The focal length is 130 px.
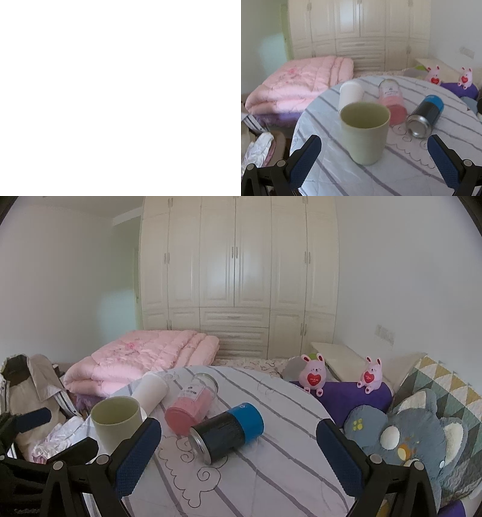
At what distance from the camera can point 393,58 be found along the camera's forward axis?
2.02 metres

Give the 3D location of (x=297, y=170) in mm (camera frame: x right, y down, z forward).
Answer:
(-43, 46, 66)

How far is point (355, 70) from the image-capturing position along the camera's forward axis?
6.976 ft

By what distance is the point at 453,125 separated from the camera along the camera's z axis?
0.901 feet

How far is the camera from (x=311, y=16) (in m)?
1.62

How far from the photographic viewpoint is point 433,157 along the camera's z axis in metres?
0.08

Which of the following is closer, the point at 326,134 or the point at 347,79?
the point at 326,134

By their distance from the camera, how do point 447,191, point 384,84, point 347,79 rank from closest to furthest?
point 447,191
point 384,84
point 347,79

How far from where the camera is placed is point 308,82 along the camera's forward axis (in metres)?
0.96

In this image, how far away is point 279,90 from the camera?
846mm

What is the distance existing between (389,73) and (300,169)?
1652 millimetres

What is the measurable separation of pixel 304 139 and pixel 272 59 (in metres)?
3.06

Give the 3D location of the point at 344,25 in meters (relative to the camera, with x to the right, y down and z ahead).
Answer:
(-0.286, -1.115, 1.738)

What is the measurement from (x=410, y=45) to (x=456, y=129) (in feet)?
6.44

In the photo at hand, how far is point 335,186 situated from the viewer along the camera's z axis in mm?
181

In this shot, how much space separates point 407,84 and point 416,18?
1814 millimetres

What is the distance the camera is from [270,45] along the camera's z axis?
7.333ft

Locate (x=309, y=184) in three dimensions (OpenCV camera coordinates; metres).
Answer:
(-0.100, 0.156, 0.182)

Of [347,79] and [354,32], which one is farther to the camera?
[354,32]

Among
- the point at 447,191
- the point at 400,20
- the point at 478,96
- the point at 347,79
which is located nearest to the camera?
the point at 447,191

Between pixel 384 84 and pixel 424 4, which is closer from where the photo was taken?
pixel 384 84

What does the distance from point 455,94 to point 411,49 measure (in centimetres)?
145.4

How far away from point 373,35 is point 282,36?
246.9 centimetres
